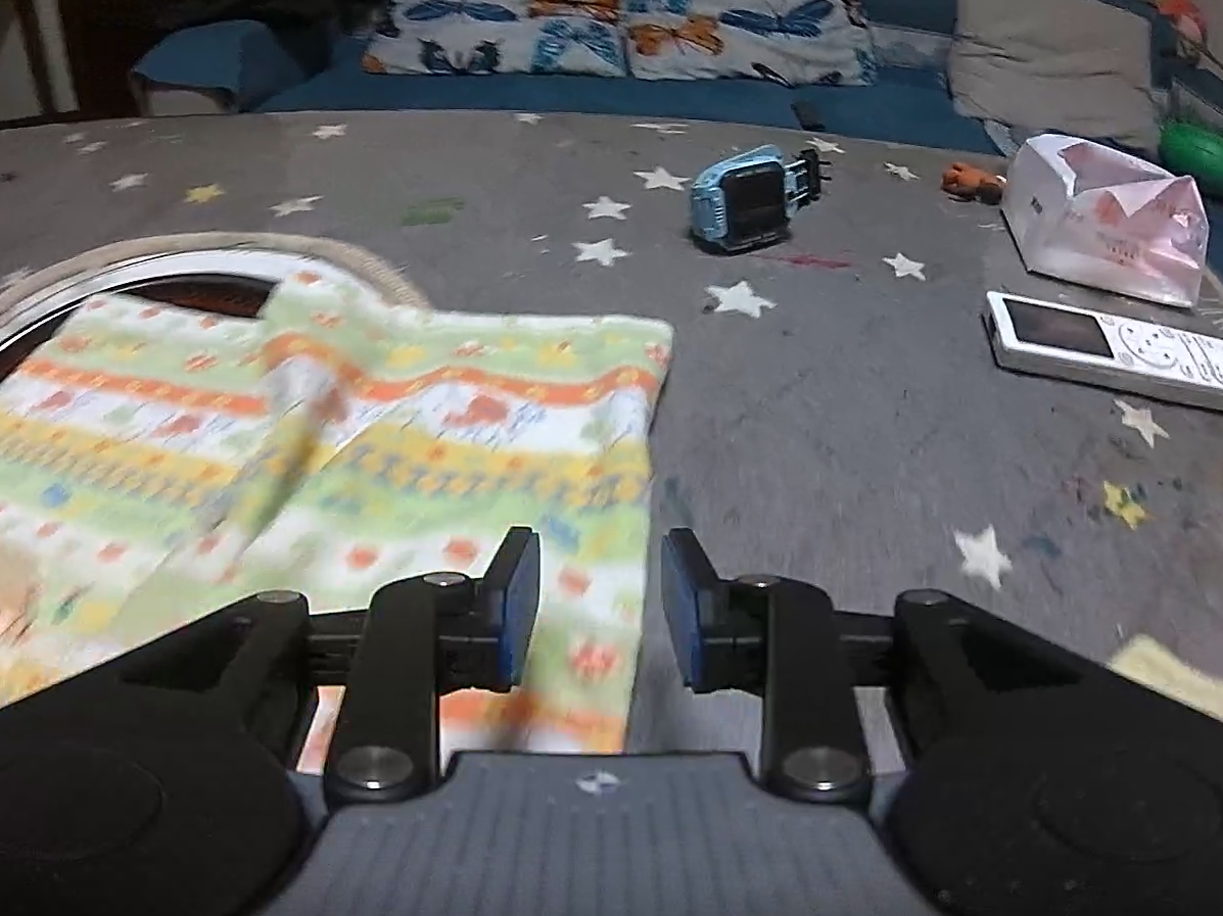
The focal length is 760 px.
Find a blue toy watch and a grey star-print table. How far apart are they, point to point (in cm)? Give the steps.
Blue toy watch: pixel (747, 212), depth ≈ 36.8 cm
Grey star-print table: pixel (854, 391), depth ≈ 29.4 cm
Gap across the image ≈ 9.1 cm
Depth gap = 36.8 - 29.4 = 7.4 cm
Distance = √(gap across the image² + depth gap²) = √(9.1² + 7.4²) = 11.7 cm
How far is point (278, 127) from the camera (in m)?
0.51
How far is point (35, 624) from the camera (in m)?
0.18
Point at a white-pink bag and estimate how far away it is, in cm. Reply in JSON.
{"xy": [1110, 223], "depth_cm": 34.6}
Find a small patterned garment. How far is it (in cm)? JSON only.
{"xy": [354, 442], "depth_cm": 26.2}
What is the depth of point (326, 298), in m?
0.34
